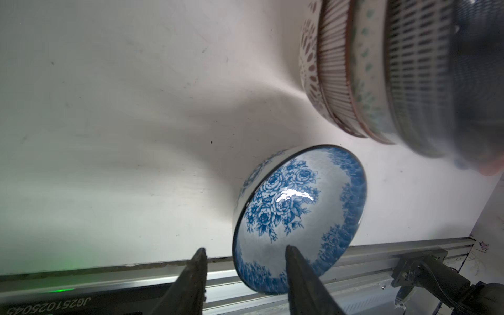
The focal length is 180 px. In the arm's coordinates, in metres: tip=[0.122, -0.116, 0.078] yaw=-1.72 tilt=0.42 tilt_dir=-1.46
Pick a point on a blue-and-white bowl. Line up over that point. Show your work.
Blue-and-white bowl: pixel (302, 200)
Going straight down, the gripper lands at: (239, 234)
Offset right in the picture ≈ 0.082 m
Offset up in the picture ≈ -0.024 m, ignoring height (the point only appears above the landing spot because of the viewpoint)
Picture right, in the arm's axes = (cos(yaw), sin(yaw)) = (cos(-1.72), sin(-1.72)) = (-0.149, -0.989)
Picture up, in the arm's axes = (-sin(yaw), cos(yaw)) = (0.989, -0.149)
Move = offset right * picture right + offset up * picture up = 0.082 * (-0.149, -0.989) + (-0.024) * (0.989, -0.149) = (-0.036, -0.078) m
Goal = tip + move = (0.122, -0.116) + (-0.036, -0.078) = (0.086, -0.194) m
Length of the move = sqrt((-0.036)^2 + (-0.078)^2) = 0.086 m
Already lined up (within 0.02 m)? 0.086 >= 0.02, so no
